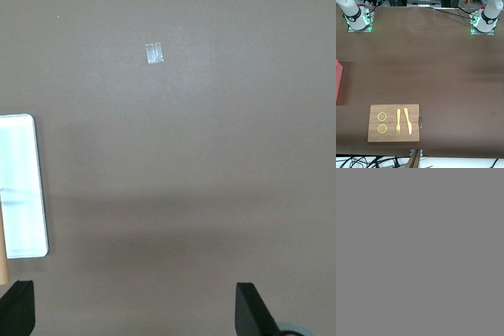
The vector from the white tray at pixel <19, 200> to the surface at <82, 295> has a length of 196 millimetres.
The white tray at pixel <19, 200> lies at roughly 561 millimetres from the camera.
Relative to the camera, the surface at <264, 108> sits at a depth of 545 millimetres.
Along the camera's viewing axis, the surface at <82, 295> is 590 millimetres out.
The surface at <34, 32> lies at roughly 525 millimetres from the camera.
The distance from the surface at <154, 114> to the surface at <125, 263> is 255 millimetres.
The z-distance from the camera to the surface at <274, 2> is 521 millimetres.
